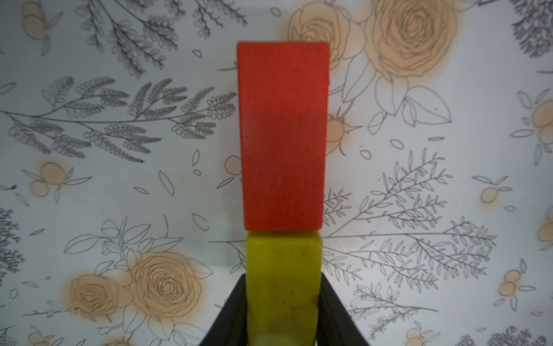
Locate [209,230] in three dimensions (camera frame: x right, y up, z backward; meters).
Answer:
(-0.037, -0.029, -0.103)

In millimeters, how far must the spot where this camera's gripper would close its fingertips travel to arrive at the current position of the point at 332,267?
33

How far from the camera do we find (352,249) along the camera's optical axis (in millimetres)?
107

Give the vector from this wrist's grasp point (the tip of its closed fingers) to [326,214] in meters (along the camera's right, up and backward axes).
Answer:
(0.025, 0.029, -0.007)

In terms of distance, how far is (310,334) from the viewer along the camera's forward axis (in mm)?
77

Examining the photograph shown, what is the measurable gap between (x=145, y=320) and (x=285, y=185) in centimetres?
12.3

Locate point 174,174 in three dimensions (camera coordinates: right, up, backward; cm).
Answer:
(-5.2, -0.1, -9.7)

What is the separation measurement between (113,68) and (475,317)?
0.233 m

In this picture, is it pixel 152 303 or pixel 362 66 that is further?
pixel 152 303

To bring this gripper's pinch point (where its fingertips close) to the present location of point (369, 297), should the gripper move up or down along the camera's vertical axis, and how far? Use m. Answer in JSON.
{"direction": "down", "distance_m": 0.018}

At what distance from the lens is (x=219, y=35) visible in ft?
0.278

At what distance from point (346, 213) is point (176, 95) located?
0.327ft

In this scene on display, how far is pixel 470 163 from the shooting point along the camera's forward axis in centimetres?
9.7

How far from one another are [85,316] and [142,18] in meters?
0.155

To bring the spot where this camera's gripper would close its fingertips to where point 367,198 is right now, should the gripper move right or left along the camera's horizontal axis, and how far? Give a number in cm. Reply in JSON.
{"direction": "right", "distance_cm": 4.5}

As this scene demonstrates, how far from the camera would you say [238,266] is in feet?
0.354

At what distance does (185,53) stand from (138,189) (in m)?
0.066

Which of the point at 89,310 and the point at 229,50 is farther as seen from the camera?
the point at 89,310

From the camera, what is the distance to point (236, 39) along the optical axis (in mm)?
85

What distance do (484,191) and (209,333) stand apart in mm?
140

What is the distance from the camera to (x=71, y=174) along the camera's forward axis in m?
0.097

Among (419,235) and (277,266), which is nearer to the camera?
(277,266)

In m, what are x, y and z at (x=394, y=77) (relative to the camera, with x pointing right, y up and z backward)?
(0.053, 0.040, -0.089)

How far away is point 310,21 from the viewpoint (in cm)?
8.4

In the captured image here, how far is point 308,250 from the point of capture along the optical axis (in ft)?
0.234
